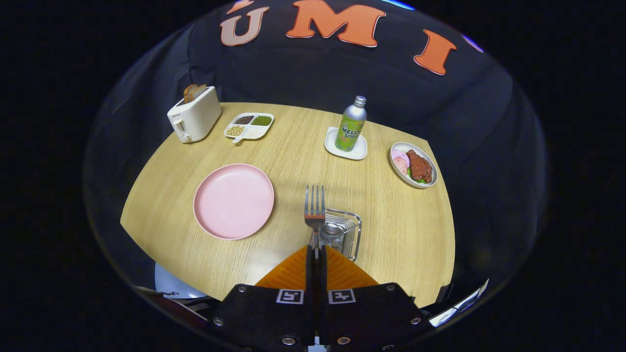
### Which is closer to the camera if you compare the spot at [209, 238] and the bench at [391, 230]?
A) the spot at [209, 238] B) the bench at [391, 230]
A

### Is the spot at [420, 172] in front of the spot at [368, 228], as seen from the camera?
A) Yes B) No
B

### How far from the camera would you say the spot at [437, 167] is?
A) 49 cm B) 24 cm
A

